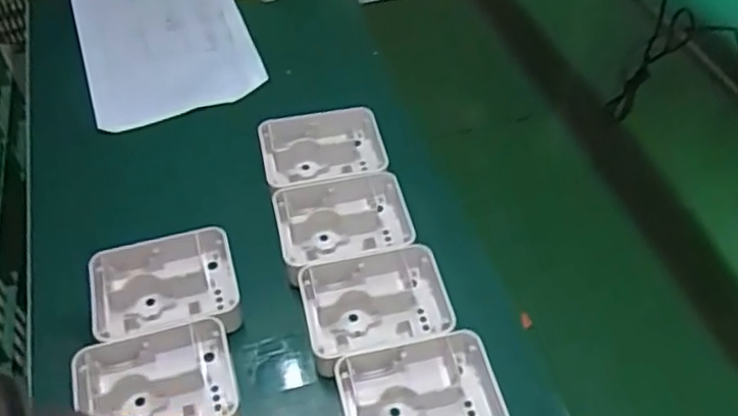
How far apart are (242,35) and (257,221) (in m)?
0.254

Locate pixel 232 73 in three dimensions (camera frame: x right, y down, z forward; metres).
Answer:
(-0.165, -0.163, 0.842)

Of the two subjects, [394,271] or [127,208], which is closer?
[394,271]

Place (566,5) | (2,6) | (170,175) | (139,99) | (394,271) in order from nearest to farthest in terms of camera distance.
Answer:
(394,271)
(139,99)
(170,175)
(566,5)
(2,6)

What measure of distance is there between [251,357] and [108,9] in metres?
0.572

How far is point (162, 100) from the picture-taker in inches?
32.48

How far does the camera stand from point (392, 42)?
0.948 meters

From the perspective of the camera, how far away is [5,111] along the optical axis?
91.1cm

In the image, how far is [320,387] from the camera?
0.619 m

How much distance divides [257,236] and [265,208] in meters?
0.046

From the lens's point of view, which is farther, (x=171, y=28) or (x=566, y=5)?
(x=566, y=5)

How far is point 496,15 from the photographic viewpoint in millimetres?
943

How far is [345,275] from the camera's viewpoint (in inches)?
25.54

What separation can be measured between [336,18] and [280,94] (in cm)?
18.3

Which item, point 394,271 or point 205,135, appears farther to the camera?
point 205,135

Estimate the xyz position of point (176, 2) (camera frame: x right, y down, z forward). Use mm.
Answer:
(-261, -279, 941)

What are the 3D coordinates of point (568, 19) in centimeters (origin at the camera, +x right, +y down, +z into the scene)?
(30.3, -28.6, 105.5)

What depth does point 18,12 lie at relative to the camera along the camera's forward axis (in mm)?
1845

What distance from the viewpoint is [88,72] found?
887 mm

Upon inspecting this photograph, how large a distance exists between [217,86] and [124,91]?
0.417ft

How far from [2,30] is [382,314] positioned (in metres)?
1.670

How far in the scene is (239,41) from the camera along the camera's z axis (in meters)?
0.916

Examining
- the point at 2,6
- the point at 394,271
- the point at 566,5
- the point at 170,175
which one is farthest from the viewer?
the point at 2,6
